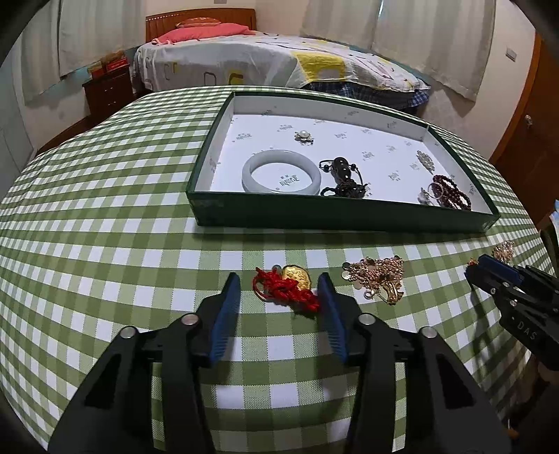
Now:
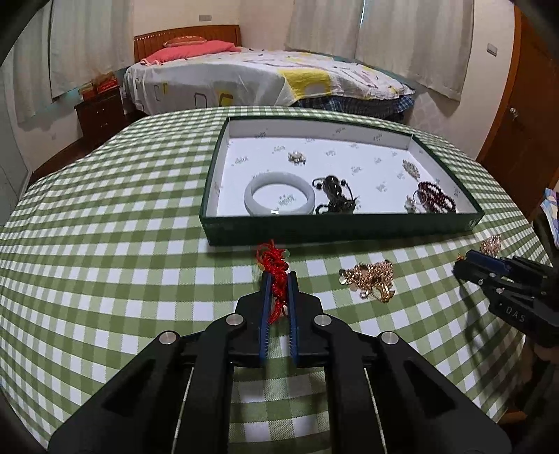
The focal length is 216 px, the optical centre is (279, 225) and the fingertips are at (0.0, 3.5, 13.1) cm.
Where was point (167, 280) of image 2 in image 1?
[148, 262]
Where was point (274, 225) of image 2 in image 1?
[272, 206]
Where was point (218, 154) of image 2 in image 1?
[217, 128]
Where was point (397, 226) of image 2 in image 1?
[409, 219]
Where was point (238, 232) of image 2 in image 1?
[230, 211]
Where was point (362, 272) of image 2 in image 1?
[369, 268]
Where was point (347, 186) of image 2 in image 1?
[357, 171]
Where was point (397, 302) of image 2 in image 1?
[405, 305]
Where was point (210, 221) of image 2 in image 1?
[198, 197]
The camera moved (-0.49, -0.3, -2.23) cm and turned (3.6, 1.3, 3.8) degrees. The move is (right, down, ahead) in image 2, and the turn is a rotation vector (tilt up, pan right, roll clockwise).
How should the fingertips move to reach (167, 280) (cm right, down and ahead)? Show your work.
In image 1: (148, 262)
Lens distortion: too large to triangulate
Estimated depth ≈ 14.6 cm
Right of the camera ≈ -8.6 cm
Down from the camera ≈ 4.3 cm
From the fingertips = (right, down, depth) − fingertips = (-8.6, 4.3, 14.6) − (0.0, 3.5, 13.1) = (-8.6, 0.8, 1.5) cm
Would closing now pinch that exact spot? no
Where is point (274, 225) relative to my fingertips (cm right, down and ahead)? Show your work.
In image 1: (272, 206)
Lens distortion: small
Without the rotation = (272, 206) rotated by (-3.6, -1.3, -3.8) degrees = (266, 220)
Shift in x = 266 − 274 = -8 px, too small to triangulate
Estimated depth ≈ 15.7 cm
Right of the camera = (x − centre x) × depth ÷ focal length = (274 − 279) × 15.7 ÷ 216 = -0.4 cm
Down from the camera = (y − centre y) × depth ÷ focal length = (225 − 225) × 15.7 ÷ 216 = 0.0 cm
From the fingertips = (right, down, depth) − fingertips = (-0.4, 0.0, 15.7) − (0.0, 3.5, 13.1) = (-0.4, -3.5, 2.6) cm
Would closing now pinch that exact spot? no
